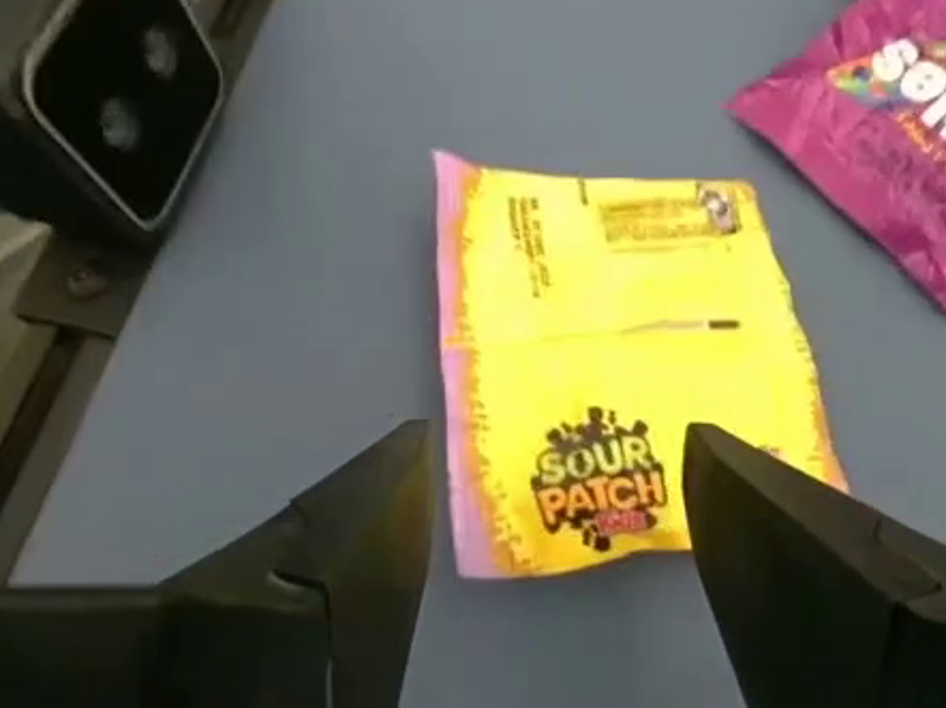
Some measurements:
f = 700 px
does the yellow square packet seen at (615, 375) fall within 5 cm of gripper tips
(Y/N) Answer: Y
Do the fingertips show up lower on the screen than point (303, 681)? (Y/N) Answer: N
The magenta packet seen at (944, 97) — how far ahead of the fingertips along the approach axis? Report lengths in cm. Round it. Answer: 7
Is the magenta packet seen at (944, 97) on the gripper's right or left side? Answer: right
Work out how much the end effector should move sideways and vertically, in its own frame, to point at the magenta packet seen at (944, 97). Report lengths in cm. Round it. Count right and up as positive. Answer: (9, 5)
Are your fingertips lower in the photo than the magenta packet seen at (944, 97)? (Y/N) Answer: Y
